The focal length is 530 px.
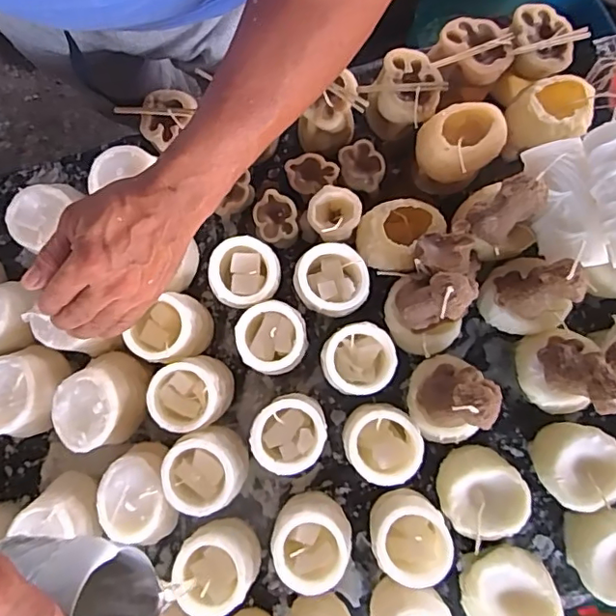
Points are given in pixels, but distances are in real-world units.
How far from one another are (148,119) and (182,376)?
0.836ft

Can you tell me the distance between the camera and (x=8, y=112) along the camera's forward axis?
1282 millimetres

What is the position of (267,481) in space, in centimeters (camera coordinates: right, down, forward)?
(-4.2, 17.4, 55.3)

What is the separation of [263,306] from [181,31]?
0.292 meters

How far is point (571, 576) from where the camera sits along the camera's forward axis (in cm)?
53.7

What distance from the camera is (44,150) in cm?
128.2

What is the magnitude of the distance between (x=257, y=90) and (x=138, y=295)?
6.83 inches

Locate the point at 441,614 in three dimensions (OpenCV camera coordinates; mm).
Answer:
(105, 242, 451)

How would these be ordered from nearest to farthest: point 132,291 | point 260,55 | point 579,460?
point 260,55, point 132,291, point 579,460

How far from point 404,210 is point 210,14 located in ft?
0.837

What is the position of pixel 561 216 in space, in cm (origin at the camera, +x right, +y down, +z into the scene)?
(21.2, -7.8, 45.8)

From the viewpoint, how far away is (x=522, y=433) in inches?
21.55

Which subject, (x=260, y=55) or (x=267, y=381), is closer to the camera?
(x=260, y=55)

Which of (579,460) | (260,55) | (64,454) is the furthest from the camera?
(64,454)

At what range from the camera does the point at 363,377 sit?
48.2cm

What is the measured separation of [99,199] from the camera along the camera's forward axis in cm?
37.1

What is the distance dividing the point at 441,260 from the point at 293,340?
0.146 meters

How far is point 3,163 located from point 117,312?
113.4 centimetres

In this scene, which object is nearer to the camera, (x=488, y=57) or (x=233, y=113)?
(x=233, y=113)

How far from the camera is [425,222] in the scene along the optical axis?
0.503 m

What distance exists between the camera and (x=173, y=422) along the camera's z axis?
46.4 cm

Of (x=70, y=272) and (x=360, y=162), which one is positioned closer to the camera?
(x=70, y=272)

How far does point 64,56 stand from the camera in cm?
55.5
